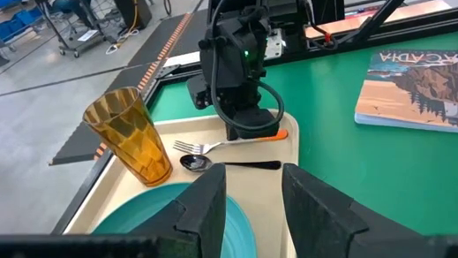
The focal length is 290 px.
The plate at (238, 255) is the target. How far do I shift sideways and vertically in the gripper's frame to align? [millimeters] 2 mm right; 212 mm down
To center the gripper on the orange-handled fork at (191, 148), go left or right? left
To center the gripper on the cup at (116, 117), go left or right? left
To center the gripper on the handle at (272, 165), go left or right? right
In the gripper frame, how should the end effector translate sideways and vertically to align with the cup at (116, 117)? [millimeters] 174 mm left; 75 mm down
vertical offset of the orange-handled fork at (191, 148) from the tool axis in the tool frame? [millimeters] 172 mm down
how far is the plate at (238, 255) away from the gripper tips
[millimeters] 276 mm
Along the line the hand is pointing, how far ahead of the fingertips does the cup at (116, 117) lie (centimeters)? 29.9 cm
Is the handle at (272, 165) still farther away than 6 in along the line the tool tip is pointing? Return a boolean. true
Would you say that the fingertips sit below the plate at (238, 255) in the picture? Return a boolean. false
